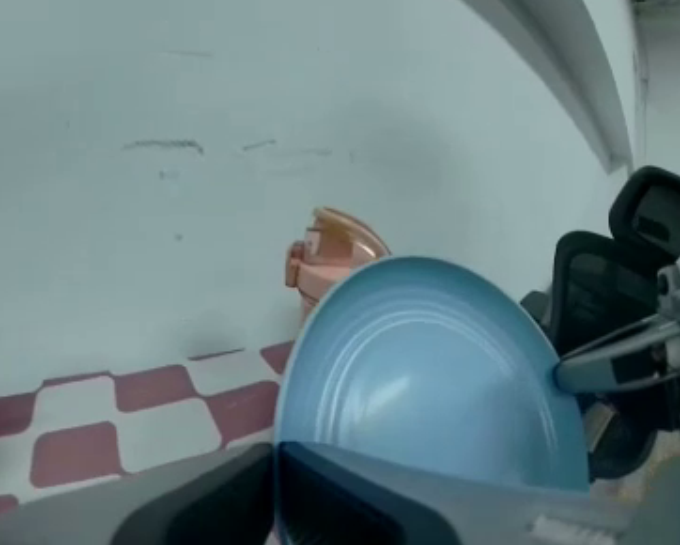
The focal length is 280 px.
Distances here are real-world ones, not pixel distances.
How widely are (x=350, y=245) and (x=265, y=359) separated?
18.9 centimetres

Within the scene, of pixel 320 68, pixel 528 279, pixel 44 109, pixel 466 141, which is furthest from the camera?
pixel 528 279

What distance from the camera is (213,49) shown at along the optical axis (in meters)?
0.233

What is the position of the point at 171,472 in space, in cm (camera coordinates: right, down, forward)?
(-4.8, 6.2, 6.3)

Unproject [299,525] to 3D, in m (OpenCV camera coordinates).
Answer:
(-0.010, 0.095, 0.083)

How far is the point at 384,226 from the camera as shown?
1.466ft

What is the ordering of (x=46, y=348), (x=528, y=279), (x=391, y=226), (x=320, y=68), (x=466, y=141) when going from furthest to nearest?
(x=528, y=279), (x=466, y=141), (x=391, y=226), (x=320, y=68), (x=46, y=348)

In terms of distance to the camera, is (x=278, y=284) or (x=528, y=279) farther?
(x=528, y=279)

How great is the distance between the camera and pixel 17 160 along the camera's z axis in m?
0.145

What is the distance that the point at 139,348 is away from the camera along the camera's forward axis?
264 millimetres

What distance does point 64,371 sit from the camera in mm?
209

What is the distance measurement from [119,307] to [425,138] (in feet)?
1.646

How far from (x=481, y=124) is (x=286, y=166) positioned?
0.454 meters

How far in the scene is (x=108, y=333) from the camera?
237 millimetres

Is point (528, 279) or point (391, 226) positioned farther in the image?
point (528, 279)

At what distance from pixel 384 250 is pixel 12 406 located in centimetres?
39.9

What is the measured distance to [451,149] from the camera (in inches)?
19.82

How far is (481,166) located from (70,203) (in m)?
0.691

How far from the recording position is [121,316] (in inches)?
9.60

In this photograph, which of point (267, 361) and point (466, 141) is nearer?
point (267, 361)

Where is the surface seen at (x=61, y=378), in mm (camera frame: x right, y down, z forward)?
(-306, 118, 204)

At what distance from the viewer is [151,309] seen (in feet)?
0.866

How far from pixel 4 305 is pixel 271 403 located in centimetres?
30.5
